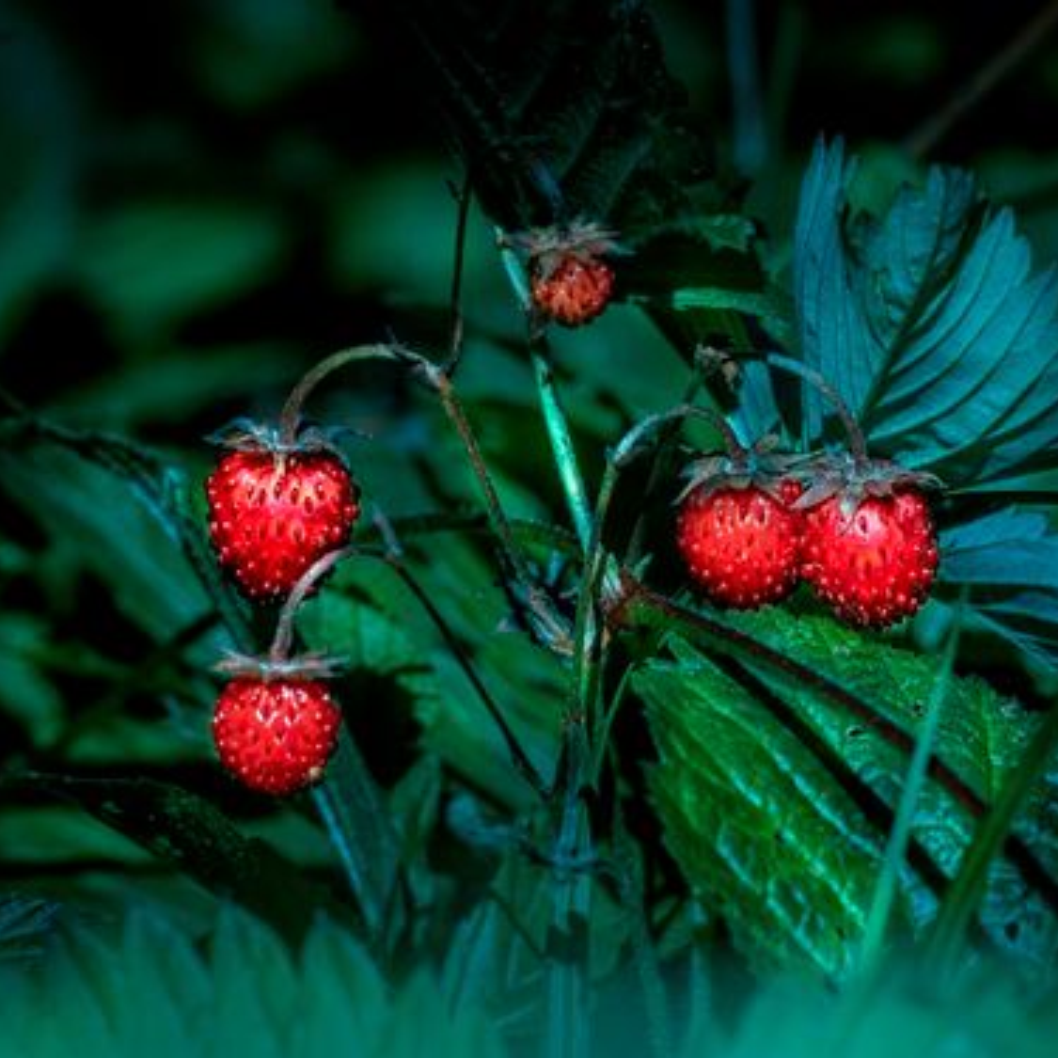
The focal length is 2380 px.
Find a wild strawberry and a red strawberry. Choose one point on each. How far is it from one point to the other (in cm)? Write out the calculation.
Wild strawberry: at (277, 509), depth ~ 21.0 cm
Red strawberry: at (870, 543), depth ~ 20.7 cm
Gap across the image ~ 5.2 cm
Depth gap = 21.0 - 20.7 = 0.3 cm
Distance = sqrt(gap across the image**2 + depth gap**2) = sqrt(5.2**2 + 0.3**2) = 5.2 cm
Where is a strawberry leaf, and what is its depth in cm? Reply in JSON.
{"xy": [844, 785], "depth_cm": 20.4}
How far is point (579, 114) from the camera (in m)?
0.20
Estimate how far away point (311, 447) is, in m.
0.21
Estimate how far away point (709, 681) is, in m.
0.21
